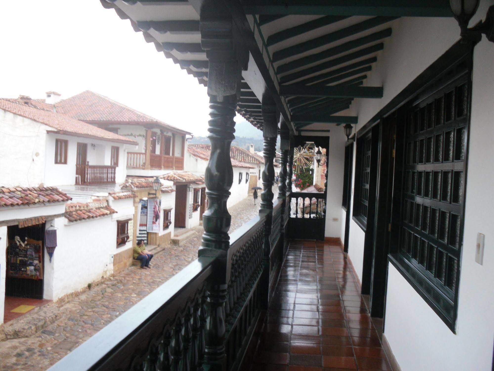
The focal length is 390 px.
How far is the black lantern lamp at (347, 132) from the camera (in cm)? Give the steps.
Opposite edges: (350, 123), (347, 140)
Physical size ≈ 28.6 cm
Size in the image = √((350 - 347)² + (140 - 123)²) = 17 px
Distance = focal length × physical size / size in the image = 390 × 28.6 / 17 = 656.1 cm
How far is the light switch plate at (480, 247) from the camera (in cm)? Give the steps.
Opposite edges: (481, 233), (478, 264)
Physical size ≈ 12.0 cm
Size in the image = √((481 - 478)² + (264 - 233)²) = 31 px
Distance = focal length × physical size / size in the image = 390 × 12.0 / 31 = 151.0 cm
